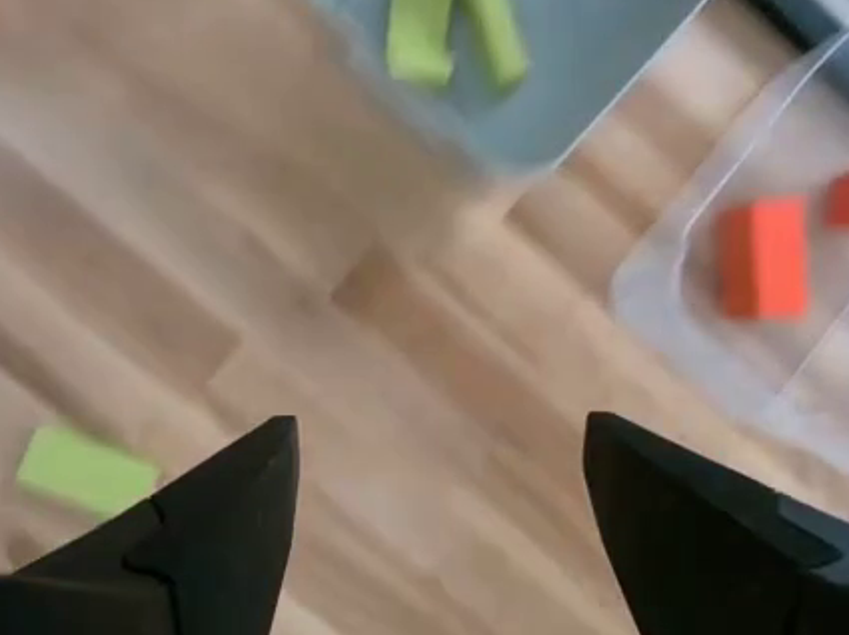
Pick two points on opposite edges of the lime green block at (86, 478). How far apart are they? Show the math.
True span ≈ 3.2 cm
Edges: (76, 506), (100, 444)
Span in the image = sqrt((100 - 76)^2 + (506 - 444)^2) = 66 px
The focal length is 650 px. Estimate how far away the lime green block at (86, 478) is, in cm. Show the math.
Distance from the camera = focal length * true span / span in the image = 650 * 3.2 / 66 = 31.5 cm
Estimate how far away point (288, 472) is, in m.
0.098
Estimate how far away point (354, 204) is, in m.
0.344
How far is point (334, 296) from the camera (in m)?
0.343
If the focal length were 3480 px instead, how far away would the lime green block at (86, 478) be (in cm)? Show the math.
Distance from the camera = focal length * true span / span in the image = 3480 * 3.2 / 66 = 168.7 cm
